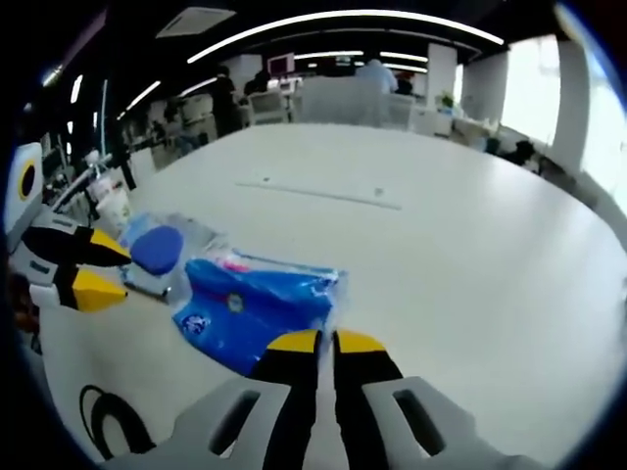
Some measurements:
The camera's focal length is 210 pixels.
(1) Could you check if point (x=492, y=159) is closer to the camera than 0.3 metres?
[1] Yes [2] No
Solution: 2
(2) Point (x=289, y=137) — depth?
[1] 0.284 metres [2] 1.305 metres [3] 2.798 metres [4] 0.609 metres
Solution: 4
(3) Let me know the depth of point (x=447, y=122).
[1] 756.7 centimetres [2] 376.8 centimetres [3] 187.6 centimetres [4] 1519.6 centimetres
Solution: 2
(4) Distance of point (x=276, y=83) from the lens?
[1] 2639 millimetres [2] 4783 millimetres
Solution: 1
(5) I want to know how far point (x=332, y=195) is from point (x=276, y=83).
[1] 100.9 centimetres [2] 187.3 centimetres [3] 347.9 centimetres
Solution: 3
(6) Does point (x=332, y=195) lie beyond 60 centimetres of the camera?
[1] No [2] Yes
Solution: 1
